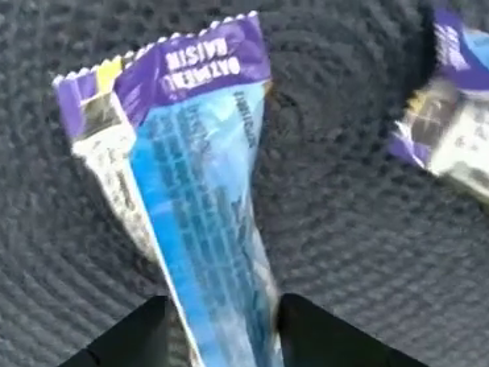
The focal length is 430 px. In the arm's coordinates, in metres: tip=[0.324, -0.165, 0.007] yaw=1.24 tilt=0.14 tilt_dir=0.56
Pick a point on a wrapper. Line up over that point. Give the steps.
Wrapper: at (219, 310)
Going straight down, the gripper lands at: (228, 316)
Gap right in the image ≈ -0.004 m
Gap up in the image ≈ 0.005 m
Image right, in the arm's axes = (cos(yaw), sin(yaw)) = (cos(1.24), sin(1.24)) = (0.325, 0.946)
Image up, in the arm's axes = (-sin(yaw), cos(yaw)) = (-0.946, 0.325)
Move = gap right × image right + gap up × image up = -0.004 × (0.325, 0.946) + 0.005 × (-0.946, 0.325) = (-0.006, -0.002) m
New position = tip + move = (0.324, -0.165) + (-0.006, -0.002) = (0.318, -0.167) m
Distance to move = √((-0.006)² + (-0.002)²) = 0.006 m
Already lined up (within 0.02 m)? 0.006 < 0.02, so yes
